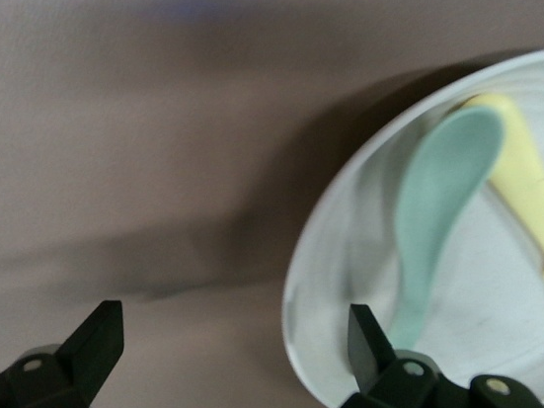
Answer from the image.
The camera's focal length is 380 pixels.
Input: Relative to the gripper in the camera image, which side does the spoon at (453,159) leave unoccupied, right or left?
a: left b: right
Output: a
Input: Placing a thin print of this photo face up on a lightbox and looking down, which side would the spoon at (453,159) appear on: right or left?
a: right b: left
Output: a
